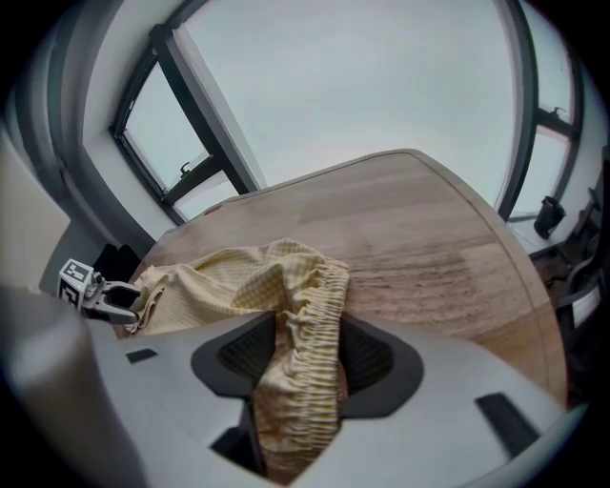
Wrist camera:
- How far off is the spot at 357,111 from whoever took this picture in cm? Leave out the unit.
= 45.4
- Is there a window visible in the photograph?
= Yes, there is.
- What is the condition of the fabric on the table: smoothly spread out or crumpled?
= Crumpled.
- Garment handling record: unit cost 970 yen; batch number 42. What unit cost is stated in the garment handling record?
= The stated unit cost is 970 yen.
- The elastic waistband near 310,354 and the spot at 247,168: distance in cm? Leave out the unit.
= 86.3
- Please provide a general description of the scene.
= A gripper with black fingers holds a yellow and white patterned garment with a gathered edge above a wooden table. A second gripper bearing a black-and-white marker is near the fabric on the left. Large windows with dark frames stand behind the table.
